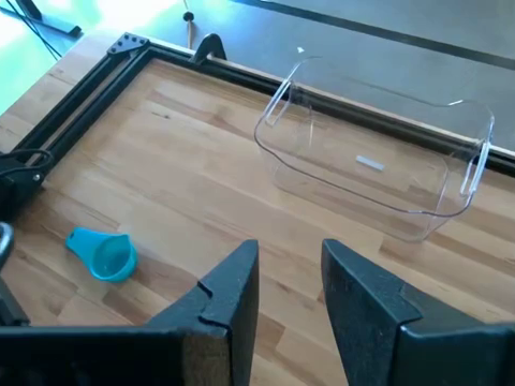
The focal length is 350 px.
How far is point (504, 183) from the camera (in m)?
0.47
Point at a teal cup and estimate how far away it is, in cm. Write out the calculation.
Location: (104, 255)
Endpoints: (97, 279), (104, 232)
Size in the image = sqrt((104 - 97)^2 + (279 - 232)^2) = 48 px
Real size ≈ 6.2 cm
Depth = focal length * real size / size in the image = 350 * 6.2 / 48 = 45.2 cm
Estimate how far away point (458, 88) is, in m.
1.67
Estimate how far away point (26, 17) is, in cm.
230.4
